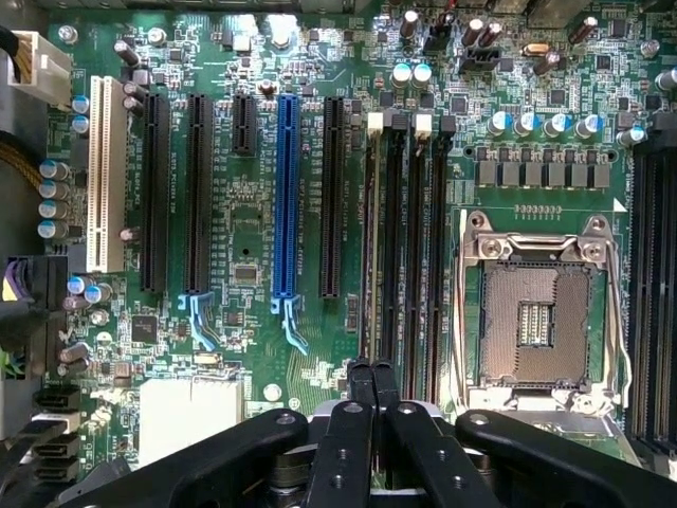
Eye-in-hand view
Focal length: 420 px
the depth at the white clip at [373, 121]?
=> The estimated depth of the white clip at [373, 121] from the camera is 0.175 metres.
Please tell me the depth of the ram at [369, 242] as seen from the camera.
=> As far as I can tell, the ram at [369, 242] is 0.191 metres from the camera.
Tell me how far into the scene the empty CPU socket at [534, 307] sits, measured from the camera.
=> The empty CPU socket at [534, 307] sits 0.191 metres from the camera.
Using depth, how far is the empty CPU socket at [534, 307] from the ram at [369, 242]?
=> Straight-line distance, the empty CPU socket at [534, 307] to the ram at [369, 242]: 0.082 metres.
